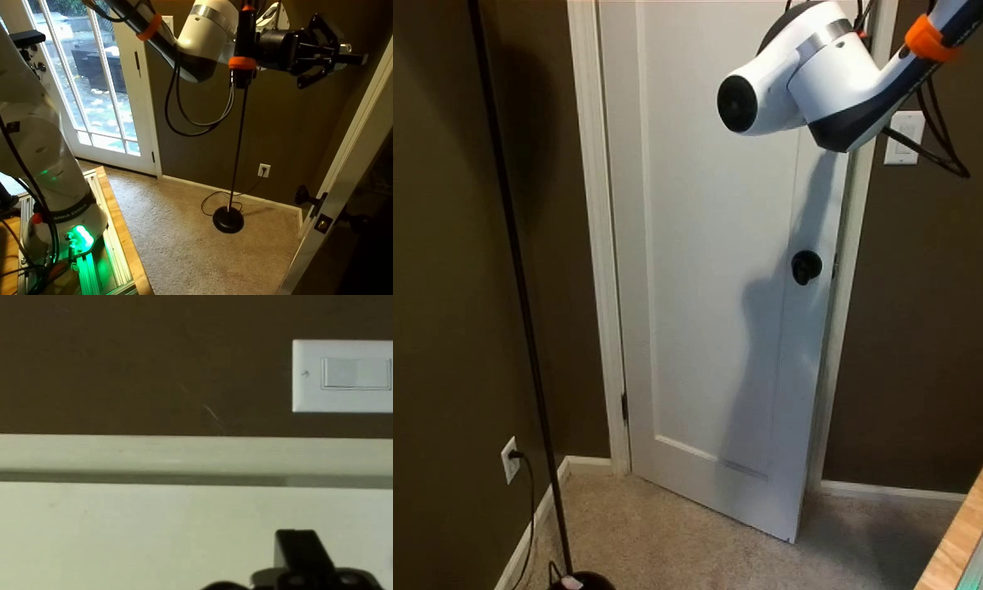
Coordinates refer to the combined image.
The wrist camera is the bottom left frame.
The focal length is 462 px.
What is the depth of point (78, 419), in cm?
45.6
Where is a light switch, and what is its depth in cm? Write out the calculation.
Location: (356, 376)
Edge pixels: (355, 411), (356, 340)
Size in the image = √((356 - 355)² + (411 - 340)²) = 71 px
Actual size ≈ 7.4 cm
Distance from the camera = focal length · actual size / size in the image = 462 · 7.4 / 71 = 48.2 cm
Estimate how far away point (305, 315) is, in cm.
47.1
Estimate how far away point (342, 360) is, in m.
0.46
